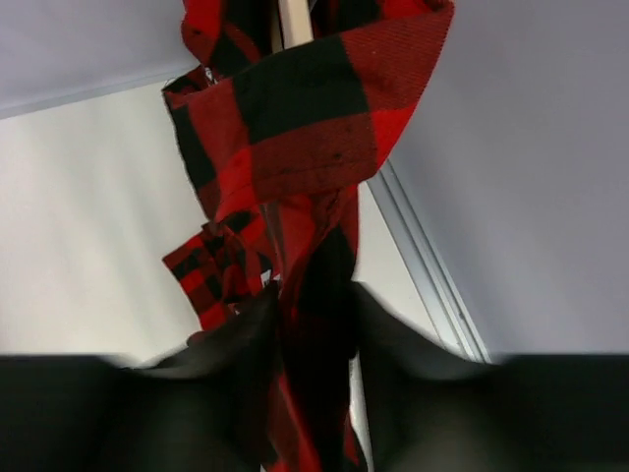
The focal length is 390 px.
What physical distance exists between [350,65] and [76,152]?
592 mm

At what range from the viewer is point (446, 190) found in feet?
1.85

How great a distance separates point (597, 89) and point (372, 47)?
320 mm

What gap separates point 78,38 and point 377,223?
19.51 inches

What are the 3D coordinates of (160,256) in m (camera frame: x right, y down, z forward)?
(-0.222, 0.022, 0.539)

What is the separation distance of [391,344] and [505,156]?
1.390 ft

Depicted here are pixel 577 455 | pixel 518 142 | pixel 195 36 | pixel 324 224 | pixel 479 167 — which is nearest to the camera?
pixel 577 455

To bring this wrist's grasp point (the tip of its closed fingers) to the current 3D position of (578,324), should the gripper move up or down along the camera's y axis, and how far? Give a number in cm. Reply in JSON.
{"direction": "down", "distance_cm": 7.4}

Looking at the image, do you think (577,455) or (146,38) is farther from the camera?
(146,38)

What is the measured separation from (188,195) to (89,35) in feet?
0.82

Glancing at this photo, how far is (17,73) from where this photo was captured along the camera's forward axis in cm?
53.1

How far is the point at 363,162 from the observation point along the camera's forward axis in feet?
0.37

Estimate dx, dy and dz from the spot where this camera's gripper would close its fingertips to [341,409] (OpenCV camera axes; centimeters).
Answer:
(0.9, 3.6, -2.3)

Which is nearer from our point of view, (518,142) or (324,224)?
(324,224)

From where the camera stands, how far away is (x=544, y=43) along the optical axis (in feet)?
1.15

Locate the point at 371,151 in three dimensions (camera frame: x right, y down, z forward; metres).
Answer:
(0.015, -0.026, 0.112)

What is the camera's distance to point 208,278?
533 mm

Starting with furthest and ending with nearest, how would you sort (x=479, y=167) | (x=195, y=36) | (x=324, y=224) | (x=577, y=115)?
1. (x=479, y=167)
2. (x=577, y=115)
3. (x=195, y=36)
4. (x=324, y=224)

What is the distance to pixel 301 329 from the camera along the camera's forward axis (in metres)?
0.12

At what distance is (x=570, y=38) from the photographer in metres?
0.33

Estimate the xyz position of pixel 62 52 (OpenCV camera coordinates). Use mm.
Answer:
(-355, -260, 527)

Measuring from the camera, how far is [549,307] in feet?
1.50

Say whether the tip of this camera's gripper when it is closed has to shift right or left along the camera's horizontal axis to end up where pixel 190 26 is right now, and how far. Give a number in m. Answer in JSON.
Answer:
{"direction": "left", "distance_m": 0.076}

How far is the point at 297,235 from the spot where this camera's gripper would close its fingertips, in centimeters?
3.7

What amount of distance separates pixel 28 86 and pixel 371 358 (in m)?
0.69

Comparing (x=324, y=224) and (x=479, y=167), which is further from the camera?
(x=479, y=167)

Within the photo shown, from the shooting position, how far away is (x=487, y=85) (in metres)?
0.43
